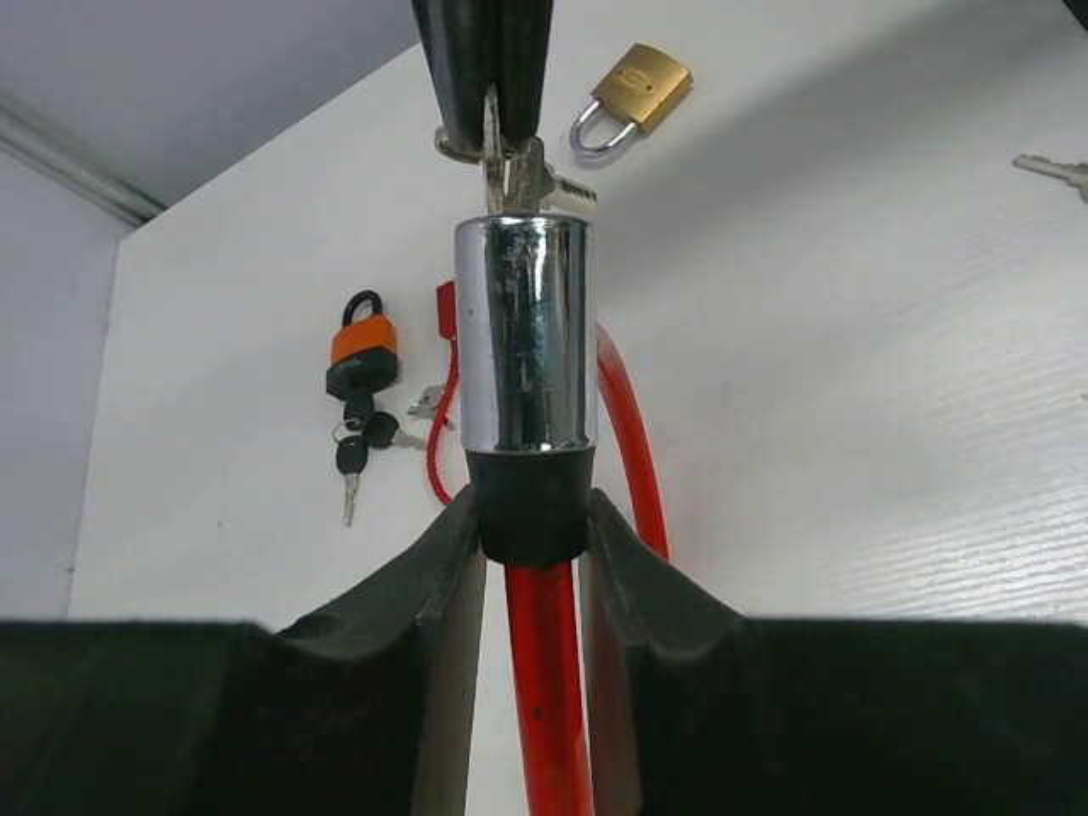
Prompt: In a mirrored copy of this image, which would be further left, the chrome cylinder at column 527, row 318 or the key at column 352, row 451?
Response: the chrome cylinder

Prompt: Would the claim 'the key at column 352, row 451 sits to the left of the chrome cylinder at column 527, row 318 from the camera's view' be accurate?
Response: yes

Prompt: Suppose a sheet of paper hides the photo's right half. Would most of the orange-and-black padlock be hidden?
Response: no

